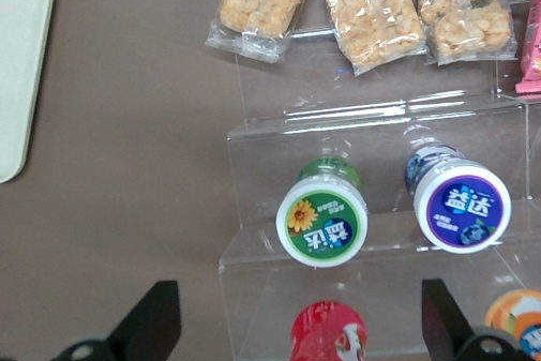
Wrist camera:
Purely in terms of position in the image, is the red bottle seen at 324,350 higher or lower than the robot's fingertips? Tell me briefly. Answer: In the image, the red bottle seen at 324,350 appears lower than the robot's fingertips.
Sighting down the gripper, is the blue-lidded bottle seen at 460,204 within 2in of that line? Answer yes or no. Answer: No
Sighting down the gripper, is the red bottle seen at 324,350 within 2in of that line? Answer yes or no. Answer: No
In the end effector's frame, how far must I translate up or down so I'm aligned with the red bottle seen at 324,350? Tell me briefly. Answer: You'd move 3in down.
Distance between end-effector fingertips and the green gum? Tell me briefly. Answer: The green gum sits 4in from the gripper's fingertips.
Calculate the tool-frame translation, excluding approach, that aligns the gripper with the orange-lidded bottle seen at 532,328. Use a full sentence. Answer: The end effector points straight at the orange-lidded bottle seen at 532,328 after shifting 5in to the right and 3in down.
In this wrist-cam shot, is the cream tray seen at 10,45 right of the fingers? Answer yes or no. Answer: No
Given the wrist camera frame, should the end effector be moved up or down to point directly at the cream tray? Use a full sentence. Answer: To face the cream tray head-on, the arm should shift in its camera frame up.
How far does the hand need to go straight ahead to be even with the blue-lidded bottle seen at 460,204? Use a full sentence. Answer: Moving straight along its axis, the tool tip reaches the level of the blue-lidded bottle seen at 460,204 after 4in.
